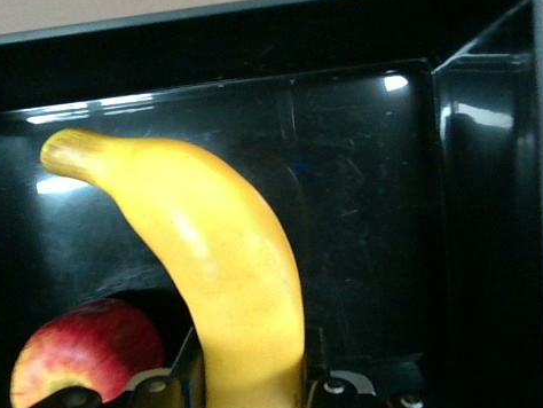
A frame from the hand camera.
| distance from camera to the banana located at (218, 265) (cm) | 13 |
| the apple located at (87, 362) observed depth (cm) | 21 |
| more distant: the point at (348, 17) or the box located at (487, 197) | box located at (487, 197) |
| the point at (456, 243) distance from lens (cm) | 25 |
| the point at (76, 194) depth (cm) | 27 |
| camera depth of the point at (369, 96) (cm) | 25 |
